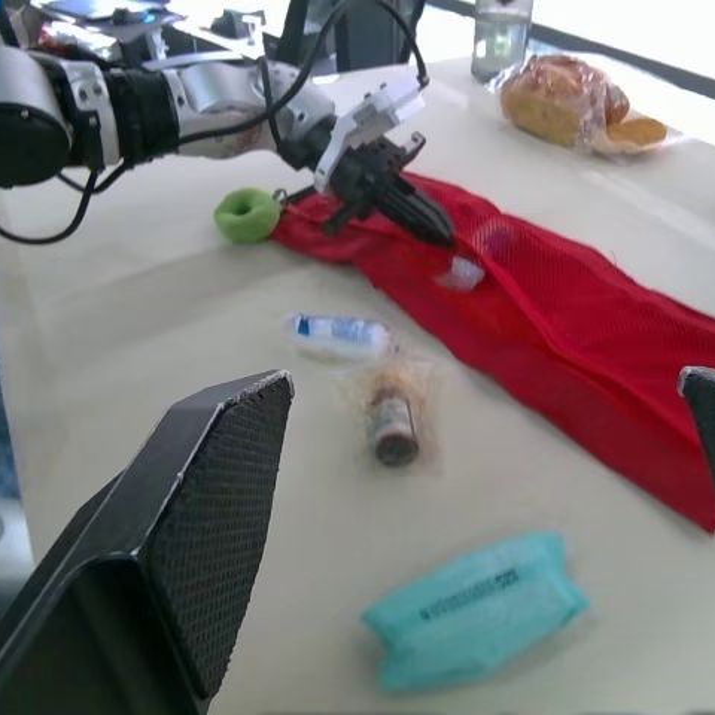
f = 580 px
**The teal pack is where the green ball has to end up. Which way does it move, left or right?**
right

**The teal pack is fixed. To meet it, should the bottle go farther from the camera or closer to the camera? Reply with one of those two words.**
closer

**In the picture, is the bottle further left or further right than the green ball?**
right

**To get the teal pack onto the green ball, is the required image direction down or up?**
up

**With the camera as the reference point, is the green ball farther or closer than the teal pack?**
farther

**To head to the green ball, should the bottle move down or up in the image?**
down

